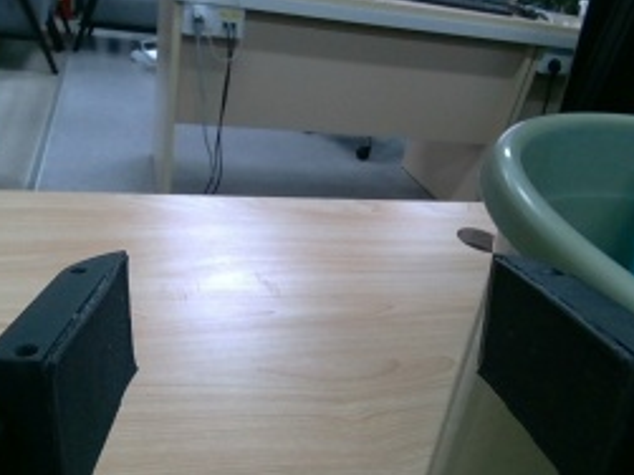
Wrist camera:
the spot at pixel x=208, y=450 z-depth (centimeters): 28.4
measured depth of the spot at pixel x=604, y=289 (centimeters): 9.4
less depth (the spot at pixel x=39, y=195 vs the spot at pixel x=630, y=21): spot at pixel x=39, y=195
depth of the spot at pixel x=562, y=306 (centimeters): 8.4
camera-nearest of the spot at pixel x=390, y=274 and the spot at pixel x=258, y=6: spot at pixel x=390, y=274
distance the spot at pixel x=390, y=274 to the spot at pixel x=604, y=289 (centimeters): 38.7
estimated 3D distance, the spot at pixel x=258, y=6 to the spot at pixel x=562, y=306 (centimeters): 160.1
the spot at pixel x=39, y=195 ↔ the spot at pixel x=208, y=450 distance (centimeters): 31.5
